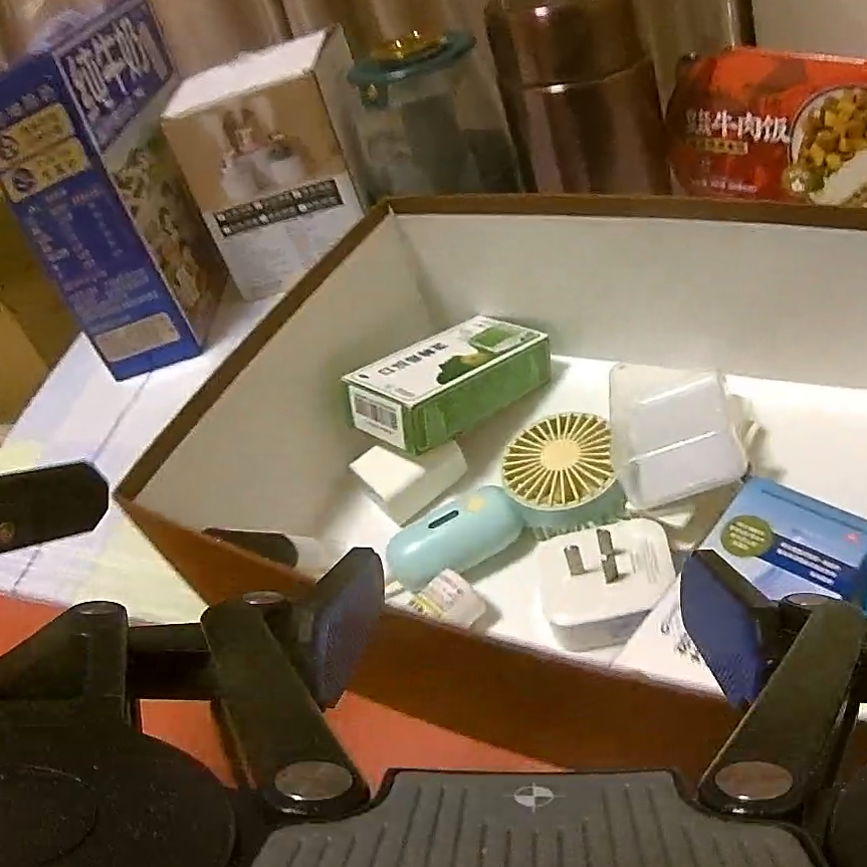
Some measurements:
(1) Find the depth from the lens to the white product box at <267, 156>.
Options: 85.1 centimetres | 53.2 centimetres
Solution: 53.2 centimetres
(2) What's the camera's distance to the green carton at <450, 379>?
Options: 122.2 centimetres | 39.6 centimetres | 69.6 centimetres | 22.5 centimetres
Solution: 39.6 centimetres
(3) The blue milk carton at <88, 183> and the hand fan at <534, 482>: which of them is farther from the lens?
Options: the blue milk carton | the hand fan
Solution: the blue milk carton
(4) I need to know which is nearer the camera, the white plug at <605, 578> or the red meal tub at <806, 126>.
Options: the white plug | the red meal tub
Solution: the white plug
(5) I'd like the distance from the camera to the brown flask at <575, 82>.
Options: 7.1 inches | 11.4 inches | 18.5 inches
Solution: 18.5 inches
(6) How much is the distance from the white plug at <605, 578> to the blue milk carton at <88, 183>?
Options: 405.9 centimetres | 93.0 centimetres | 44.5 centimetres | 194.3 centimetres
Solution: 44.5 centimetres
